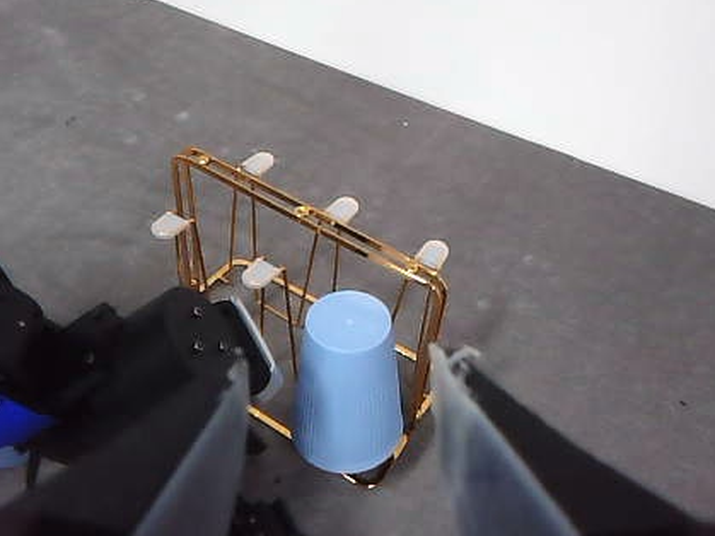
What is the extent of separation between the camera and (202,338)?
39.3cm

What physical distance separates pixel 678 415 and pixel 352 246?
0.34m

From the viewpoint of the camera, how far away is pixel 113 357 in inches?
15.26

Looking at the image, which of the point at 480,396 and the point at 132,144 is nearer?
the point at 480,396

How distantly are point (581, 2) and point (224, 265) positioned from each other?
450mm

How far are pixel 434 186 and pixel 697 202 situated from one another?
0.30 m

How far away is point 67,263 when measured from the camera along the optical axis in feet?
2.29

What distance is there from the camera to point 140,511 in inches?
3.17

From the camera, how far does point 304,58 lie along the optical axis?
0.97 metres

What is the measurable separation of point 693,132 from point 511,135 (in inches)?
7.84

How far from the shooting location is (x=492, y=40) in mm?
850

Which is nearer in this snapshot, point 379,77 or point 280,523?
point 280,523

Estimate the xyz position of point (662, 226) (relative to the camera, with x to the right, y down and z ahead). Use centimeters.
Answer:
(32.6, -4.5, 82.3)

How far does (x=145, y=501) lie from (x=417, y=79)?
89.0 cm

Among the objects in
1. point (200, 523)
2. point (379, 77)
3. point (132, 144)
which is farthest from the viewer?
point (379, 77)

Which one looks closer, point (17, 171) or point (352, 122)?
point (17, 171)

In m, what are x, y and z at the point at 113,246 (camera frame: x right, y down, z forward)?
(-0.228, -0.020, 0.719)

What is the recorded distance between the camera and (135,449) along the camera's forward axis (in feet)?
0.31

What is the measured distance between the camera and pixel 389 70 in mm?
940

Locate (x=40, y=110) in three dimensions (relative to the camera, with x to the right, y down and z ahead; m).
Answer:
(-0.350, -0.175, 0.842)

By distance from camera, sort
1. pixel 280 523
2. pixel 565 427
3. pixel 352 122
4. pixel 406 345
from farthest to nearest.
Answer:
pixel 352 122, pixel 406 345, pixel 565 427, pixel 280 523

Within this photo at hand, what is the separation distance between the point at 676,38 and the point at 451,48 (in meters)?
0.24

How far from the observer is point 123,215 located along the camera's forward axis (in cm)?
74.8
